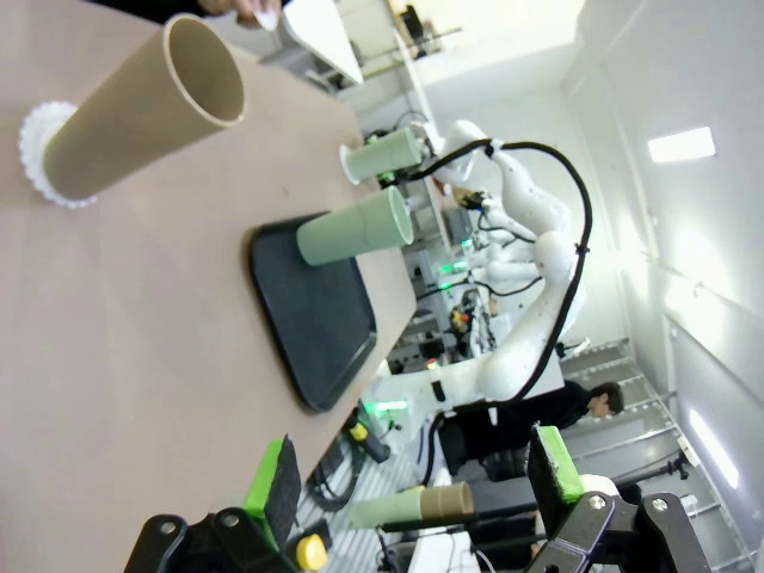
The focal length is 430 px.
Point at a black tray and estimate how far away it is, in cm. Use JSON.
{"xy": [316, 307], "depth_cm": 65.0}
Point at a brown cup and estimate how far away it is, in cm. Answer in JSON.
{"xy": [449, 500], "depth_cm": 79.4}
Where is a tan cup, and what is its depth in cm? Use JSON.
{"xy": [176, 92], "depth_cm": 20.9}
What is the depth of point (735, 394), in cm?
272.5
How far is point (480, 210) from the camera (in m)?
2.599
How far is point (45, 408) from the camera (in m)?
0.224
